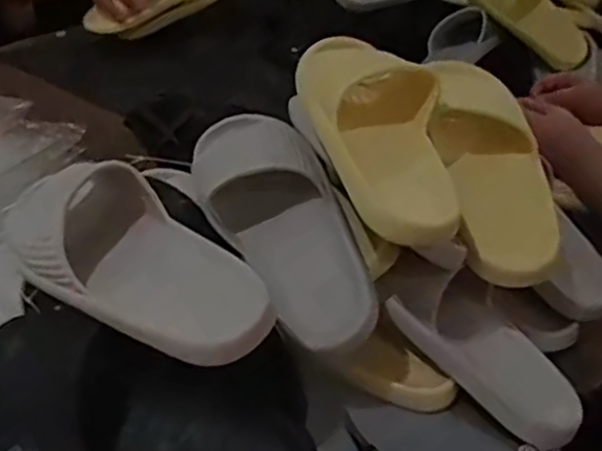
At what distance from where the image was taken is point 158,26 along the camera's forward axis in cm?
120.6

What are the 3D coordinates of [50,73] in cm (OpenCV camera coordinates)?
(-45.4, -27.6, 124.3)

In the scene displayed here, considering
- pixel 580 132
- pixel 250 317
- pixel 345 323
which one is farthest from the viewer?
pixel 580 132

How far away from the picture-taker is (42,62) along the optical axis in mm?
1236

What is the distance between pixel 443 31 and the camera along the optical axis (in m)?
1.21

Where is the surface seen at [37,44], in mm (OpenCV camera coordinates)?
(-470, -323, 1221)

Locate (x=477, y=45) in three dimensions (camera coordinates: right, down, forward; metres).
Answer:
(0.294, -0.300, 1.161)

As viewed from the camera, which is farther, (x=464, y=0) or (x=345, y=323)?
(x=464, y=0)

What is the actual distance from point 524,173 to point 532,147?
0.03 metres

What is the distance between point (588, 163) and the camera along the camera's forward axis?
83.1cm

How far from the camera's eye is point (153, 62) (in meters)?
1.20

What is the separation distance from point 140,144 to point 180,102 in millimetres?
89

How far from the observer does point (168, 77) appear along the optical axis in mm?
1170

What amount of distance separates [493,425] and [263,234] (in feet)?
0.81

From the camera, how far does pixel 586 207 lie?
83.7 cm

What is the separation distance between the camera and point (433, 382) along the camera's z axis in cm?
59.8

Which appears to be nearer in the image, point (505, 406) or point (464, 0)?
point (505, 406)

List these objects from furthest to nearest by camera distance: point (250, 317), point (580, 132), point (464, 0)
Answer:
point (464, 0)
point (580, 132)
point (250, 317)

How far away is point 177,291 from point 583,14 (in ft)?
3.37

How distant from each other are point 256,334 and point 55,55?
96.8 cm

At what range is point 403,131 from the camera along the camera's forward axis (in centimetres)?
58.5

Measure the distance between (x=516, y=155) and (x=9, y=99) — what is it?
66.7 cm

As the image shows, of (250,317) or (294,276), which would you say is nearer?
(250,317)
